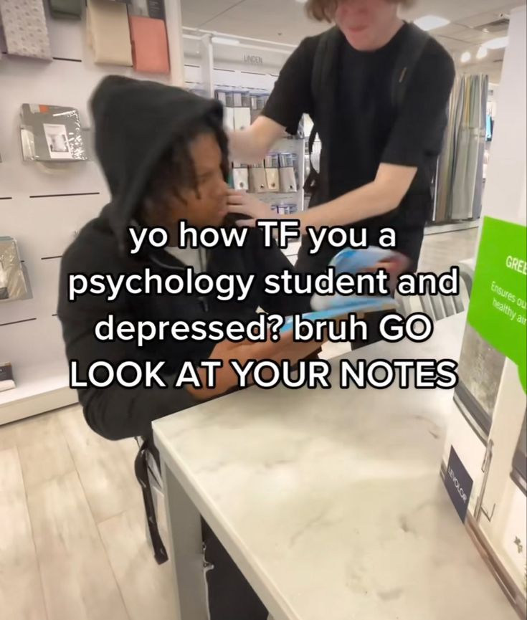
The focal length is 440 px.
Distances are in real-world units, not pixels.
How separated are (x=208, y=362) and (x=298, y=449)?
17 cm

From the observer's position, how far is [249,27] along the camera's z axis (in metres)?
0.59

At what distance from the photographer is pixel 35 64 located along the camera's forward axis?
132cm

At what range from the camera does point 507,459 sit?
30cm

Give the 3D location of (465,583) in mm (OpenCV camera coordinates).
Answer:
(151, 205, 328)

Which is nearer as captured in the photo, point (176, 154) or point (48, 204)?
point (176, 154)

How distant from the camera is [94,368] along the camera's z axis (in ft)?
2.07

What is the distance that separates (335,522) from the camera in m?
0.38

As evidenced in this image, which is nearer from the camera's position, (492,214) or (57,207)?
(492,214)

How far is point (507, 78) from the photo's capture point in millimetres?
273

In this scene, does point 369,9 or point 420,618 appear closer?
point 420,618

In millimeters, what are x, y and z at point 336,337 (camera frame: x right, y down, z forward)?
(99, 38, 594)

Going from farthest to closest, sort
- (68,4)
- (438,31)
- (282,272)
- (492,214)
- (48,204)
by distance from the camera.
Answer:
1. (48,204)
2. (68,4)
3. (282,272)
4. (438,31)
5. (492,214)

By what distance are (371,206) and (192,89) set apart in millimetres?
308

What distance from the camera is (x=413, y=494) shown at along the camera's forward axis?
412 mm

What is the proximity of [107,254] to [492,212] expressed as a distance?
0.52 meters

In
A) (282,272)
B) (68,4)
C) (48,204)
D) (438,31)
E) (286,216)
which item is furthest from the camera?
(48,204)

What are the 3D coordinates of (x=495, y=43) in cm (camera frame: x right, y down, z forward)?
(20, -23, 38)

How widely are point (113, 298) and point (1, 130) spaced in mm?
1053

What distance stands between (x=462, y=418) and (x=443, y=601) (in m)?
0.14

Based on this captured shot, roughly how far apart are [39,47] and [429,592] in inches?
61.0

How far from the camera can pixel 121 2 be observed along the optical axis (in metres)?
1.06

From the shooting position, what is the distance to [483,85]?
43 cm
